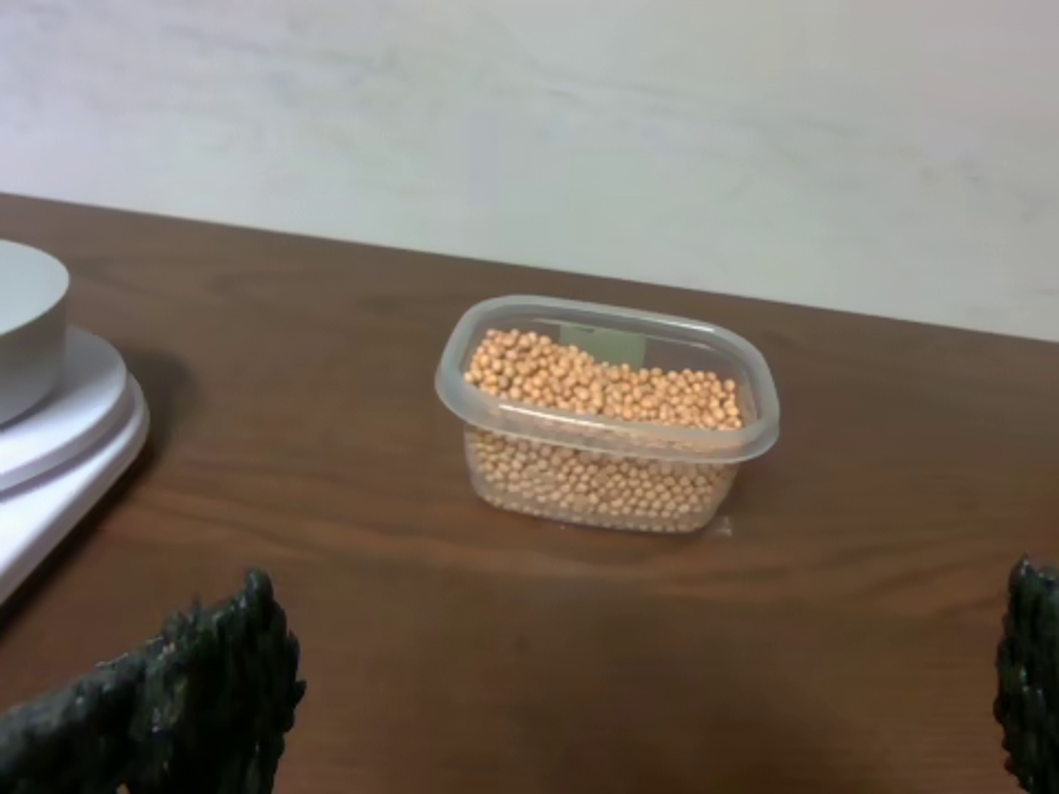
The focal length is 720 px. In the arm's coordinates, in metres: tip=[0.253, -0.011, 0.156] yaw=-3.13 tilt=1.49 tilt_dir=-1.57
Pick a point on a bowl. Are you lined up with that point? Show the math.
Bowl: at (1, 279)
Spot straight below the gripper: below the image
Error right in the image ≈ -0.277 m
Error up in the image ≈ 0.232 m
Image right, in the arm's axes = (cos(yaw), sin(yaw)) = (cos(-3.13), sin(-3.13)) = (-1.000, -0.012)
Image up, in the arm's axes = (-sin(yaw), cos(yaw)) = (0.012, -1.000)
Move = error right × image right + error up × image up = -0.277 × (-1.000, -0.012) + 0.232 × (0.012, -1.000) = (0.280, -0.229) m
Goal = tip + move = (0.253, -0.011) + (0.280, -0.229) = (0.533, -0.240) m
Length of the move = √(0.280² + (-0.229)²) = 0.362 m
Lined up (within 0.02 m)? 0.362 ≥ 0.02, so no
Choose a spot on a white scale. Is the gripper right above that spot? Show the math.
White scale: at (29, 473)
Spot straight below the gripper: below the image
Error right in the image ≈ -0.222 m
Error up in the image ≈ 0.158 m
Image right, in the arm's axes = (cos(yaw), sin(yaw)) = (cos(-3.13), sin(-3.13)) = (-1.000, -0.012)
Image up, in the arm's axes = (-sin(yaw), cos(yaw)) = (0.012, -1.000)
Move = error right × image right + error up × image up = -0.222 × (-1.000, -0.012) + 0.158 × (0.012, -1.000) = (0.224, -0.155) m
Goal = tip + move = (0.253, -0.011) + (0.224, -0.155) = (0.477, -0.166) m
Length of the move = √(0.224² + (-0.155)²) = 0.272 m
Lined up (within 0.02 m)? 0.272 ≥ 0.02, so no
